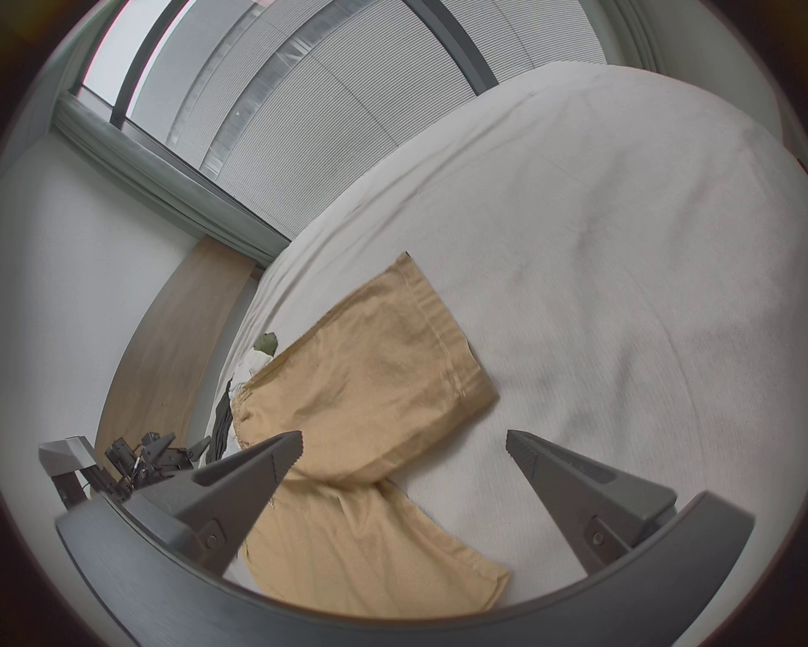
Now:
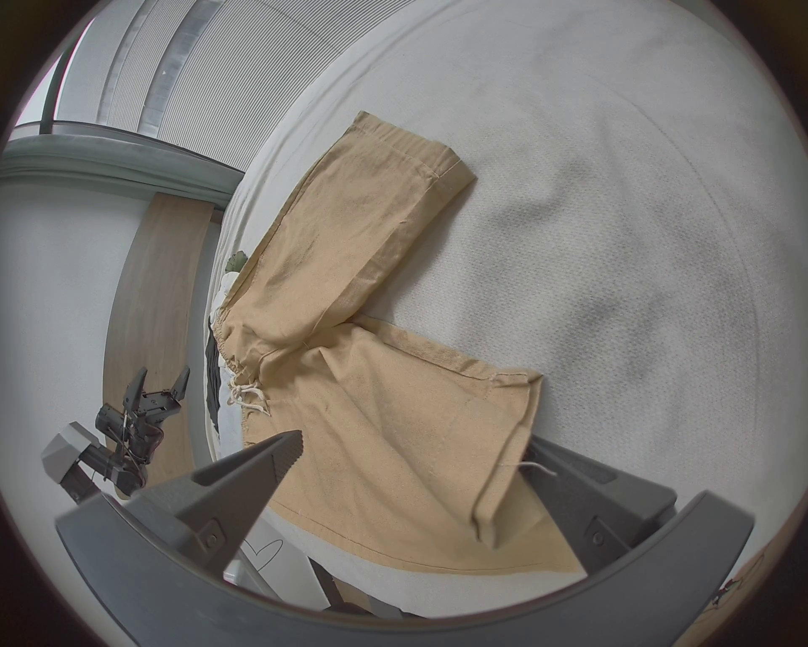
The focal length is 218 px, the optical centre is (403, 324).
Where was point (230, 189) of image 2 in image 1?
[274, 253]
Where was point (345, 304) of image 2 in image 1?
[368, 475]
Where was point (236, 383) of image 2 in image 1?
hidden
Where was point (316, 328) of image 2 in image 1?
[338, 480]
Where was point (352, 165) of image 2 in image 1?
[389, 316]
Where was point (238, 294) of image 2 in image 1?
[263, 381]
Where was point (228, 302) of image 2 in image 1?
[251, 384]
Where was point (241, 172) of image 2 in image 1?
[288, 240]
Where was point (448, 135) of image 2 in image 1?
[481, 333]
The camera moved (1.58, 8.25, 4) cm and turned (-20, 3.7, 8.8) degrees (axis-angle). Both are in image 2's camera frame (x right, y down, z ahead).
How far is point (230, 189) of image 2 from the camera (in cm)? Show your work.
Same point in image 1: (274, 253)
Lens distortion: too large to triangulate
Depth ~ 90.4 cm
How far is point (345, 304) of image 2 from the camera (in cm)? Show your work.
Same point in image 1: (368, 475)
Lens distortion: too large to triangulate
Depth ~ 15.3 cm
